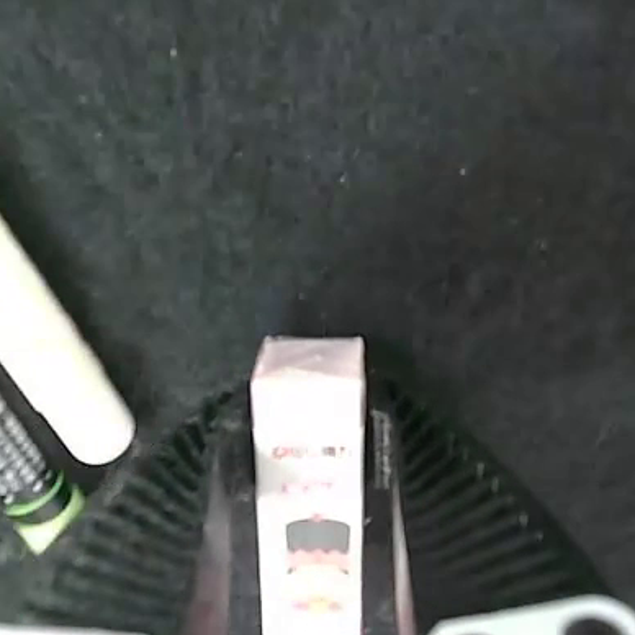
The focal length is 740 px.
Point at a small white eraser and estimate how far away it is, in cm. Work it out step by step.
Pixel: (306, 382)
Edge pixels: (257, 517), (362, 517)
Size in the image = 362 - 257 = 105 px
Actual size ≈ 1.7 cm
Distance from the camera = focal length * actual size / size in the image = 740 * 1.7 / 105 = 12.0 cm
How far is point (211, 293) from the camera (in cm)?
12.3
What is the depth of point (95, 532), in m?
0.095
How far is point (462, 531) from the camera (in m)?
0.096
